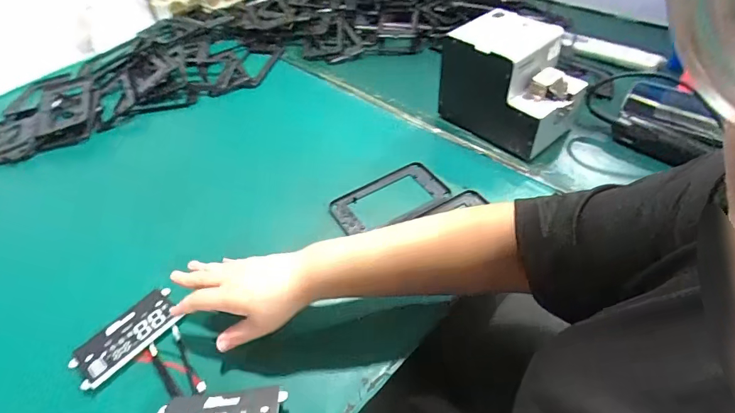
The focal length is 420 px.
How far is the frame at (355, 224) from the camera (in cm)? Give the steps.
Edges: (338, 225), (438, 178)
Physical size ≈ 15.2 cm
Size in the image = √((438 - 338)² + (225 - 178)²) = 110 px
Depth = focal length × physical size / size in the image = 420 × 15.2 / 110 = 58.0 cm
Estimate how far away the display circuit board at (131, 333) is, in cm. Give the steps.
Edges: (69, 368), (171, 290)
Physical size ≈ 14.5 cm
Size in the image = √((171 - 69)² + (368 - 290)²) = 128 px
Depth = focal length × physical size / size in the image = 420 × 14.5 / 128 = 47.6 cm
